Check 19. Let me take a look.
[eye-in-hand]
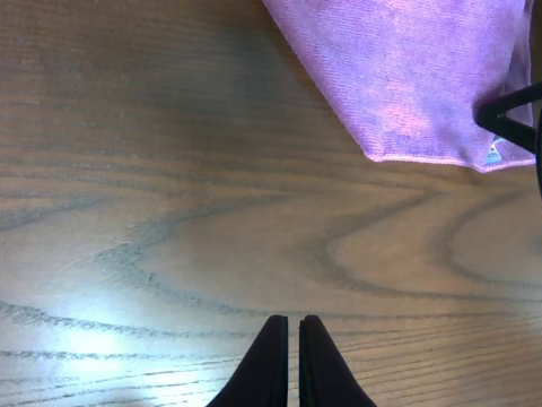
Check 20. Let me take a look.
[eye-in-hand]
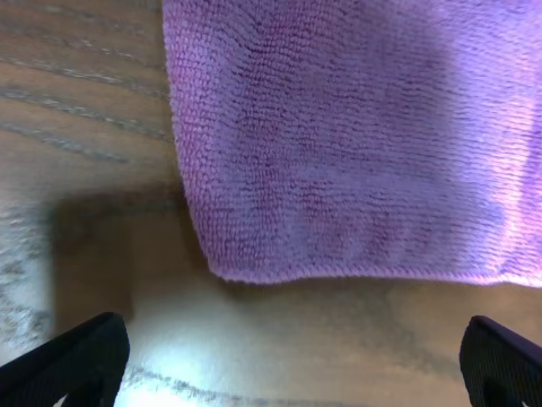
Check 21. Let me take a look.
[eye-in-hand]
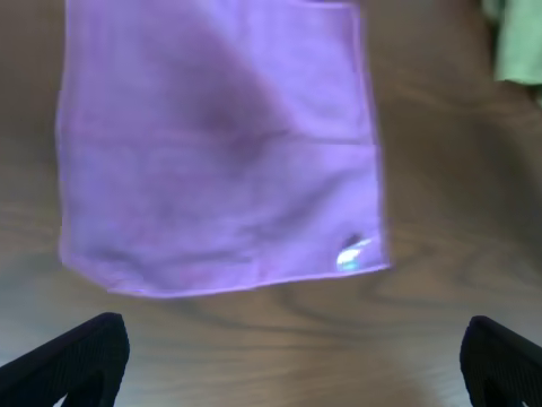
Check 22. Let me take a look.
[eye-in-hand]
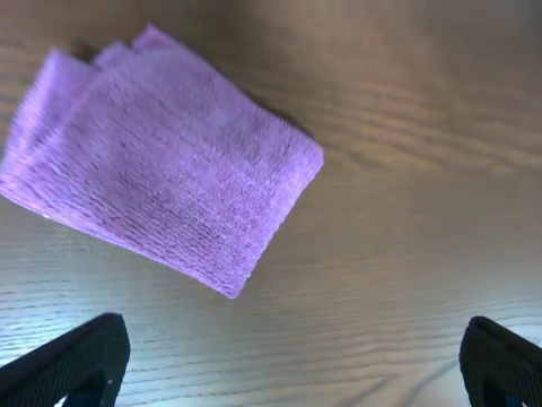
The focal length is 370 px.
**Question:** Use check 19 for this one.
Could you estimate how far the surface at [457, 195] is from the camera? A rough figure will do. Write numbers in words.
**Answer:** Two hundred sixty millimetres.

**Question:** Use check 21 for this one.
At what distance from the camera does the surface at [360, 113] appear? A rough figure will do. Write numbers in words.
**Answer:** Four hundred millimetres.

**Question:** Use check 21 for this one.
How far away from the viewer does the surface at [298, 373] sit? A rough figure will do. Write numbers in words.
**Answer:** Three hundred twenty-five millimetres.

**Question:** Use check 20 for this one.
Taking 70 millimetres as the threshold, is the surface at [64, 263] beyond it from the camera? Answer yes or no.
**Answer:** Yes.

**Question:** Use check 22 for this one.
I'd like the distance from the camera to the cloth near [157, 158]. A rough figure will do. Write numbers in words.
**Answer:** Two hundred eight millimetres.

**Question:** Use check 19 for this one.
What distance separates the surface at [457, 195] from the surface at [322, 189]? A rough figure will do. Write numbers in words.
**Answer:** One hundred seven millimetres.

